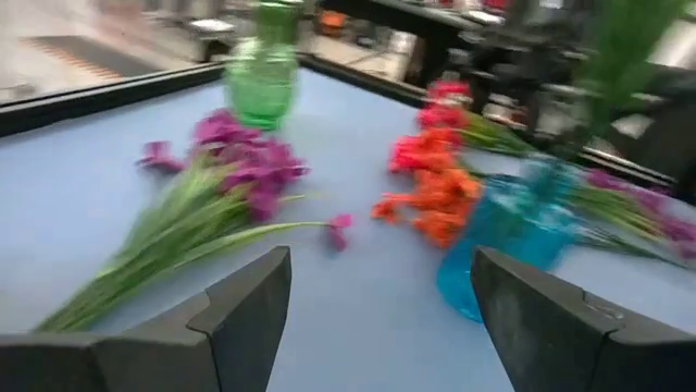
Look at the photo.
Depth estimate for point column 76, row 212, please. 22.7 cm
From where this photo was taken, how far away is point column 253, row 271? 8.6 cm
Please report the distance between the lens and point column 484, row 88. 59.5 cm
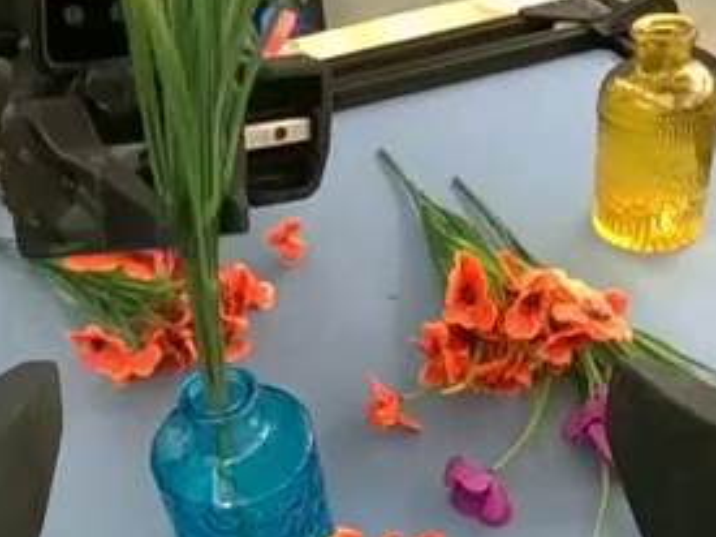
Depth estimate for point column 303, row 118, please. 35.3 cm
From where this photo was taken, how far away is point column 584, row 447? 40.5 cm
Please report the distance between the lens and point column 673, row 444. 9.6 cm
